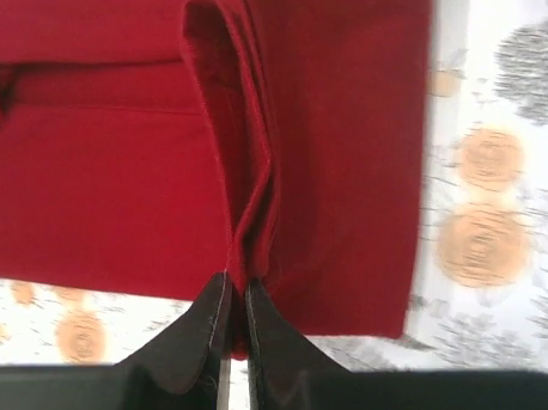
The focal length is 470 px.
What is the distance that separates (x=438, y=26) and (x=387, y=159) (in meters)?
0.069

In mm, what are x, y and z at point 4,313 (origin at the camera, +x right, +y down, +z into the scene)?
(-183, 74, 302)

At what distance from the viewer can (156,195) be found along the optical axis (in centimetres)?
26.7

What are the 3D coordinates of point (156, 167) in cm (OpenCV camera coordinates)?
(-6.8, -2.1, 26.7)

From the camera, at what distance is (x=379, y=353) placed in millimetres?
240

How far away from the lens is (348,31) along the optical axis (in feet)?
0.723

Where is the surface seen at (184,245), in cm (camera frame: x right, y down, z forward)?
(-5.0, 2.3, 26.2)

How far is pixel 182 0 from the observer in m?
0.257

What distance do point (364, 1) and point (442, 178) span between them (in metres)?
0.090

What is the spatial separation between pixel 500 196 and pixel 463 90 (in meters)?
0.053

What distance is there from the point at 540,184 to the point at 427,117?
0.059 meters

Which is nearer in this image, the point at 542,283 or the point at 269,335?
the point at 269,335

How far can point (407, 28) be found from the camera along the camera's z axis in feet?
0.741

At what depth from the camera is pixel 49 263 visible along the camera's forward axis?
0.946 ft

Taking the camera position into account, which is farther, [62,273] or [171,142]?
[62,273]

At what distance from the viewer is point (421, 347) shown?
0.773 feet

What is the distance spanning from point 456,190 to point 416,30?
0.078 m

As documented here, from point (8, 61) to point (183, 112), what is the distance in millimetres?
118

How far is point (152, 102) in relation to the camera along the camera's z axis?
267 mm

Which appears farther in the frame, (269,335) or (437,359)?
(437,359)

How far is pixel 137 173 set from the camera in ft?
0.887

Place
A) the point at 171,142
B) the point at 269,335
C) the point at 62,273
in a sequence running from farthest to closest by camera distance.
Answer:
the point at 62,273 → the point at 171,142 → the point at 269,335

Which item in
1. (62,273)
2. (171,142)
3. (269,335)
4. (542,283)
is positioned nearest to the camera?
(269,335)
